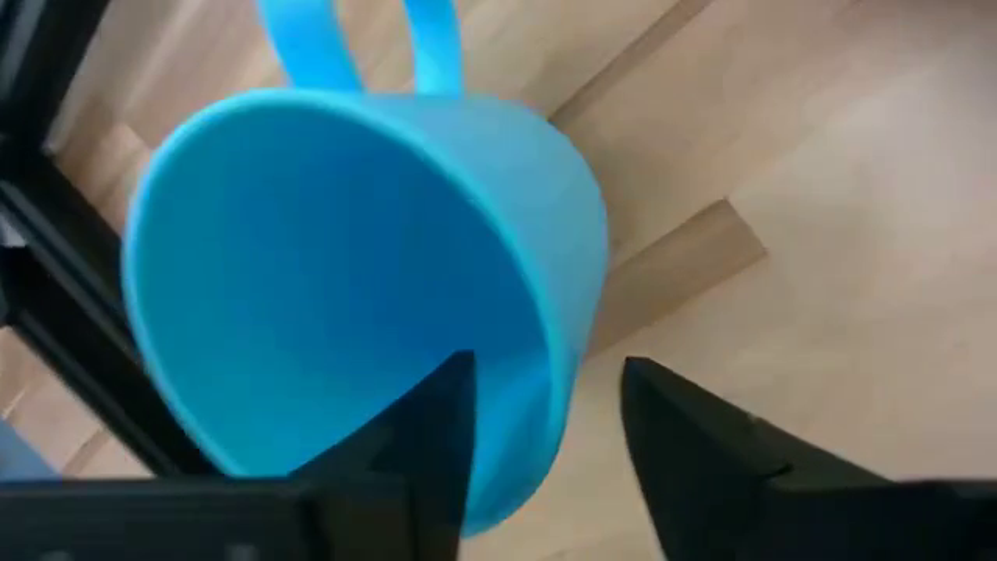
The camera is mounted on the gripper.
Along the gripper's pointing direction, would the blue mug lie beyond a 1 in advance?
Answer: Yep
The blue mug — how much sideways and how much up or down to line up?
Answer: That's 2.0 in to the left and 0.7 in up.
